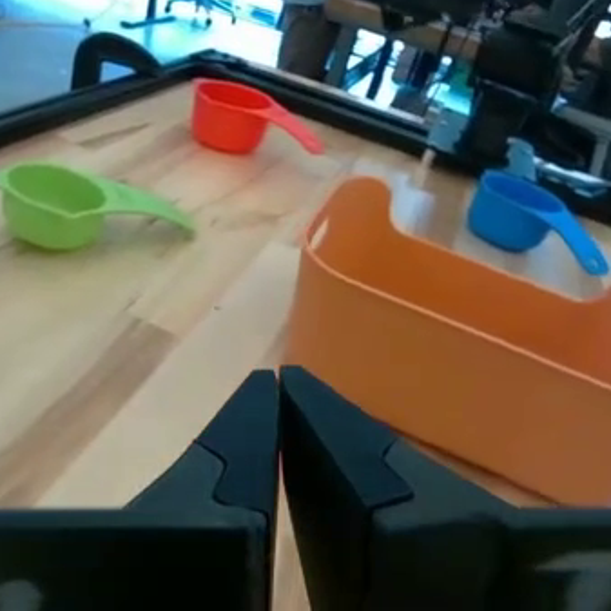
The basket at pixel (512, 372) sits 7.9 in from the gripper's fingertips.
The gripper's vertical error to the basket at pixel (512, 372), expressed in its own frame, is 2.8 in down.
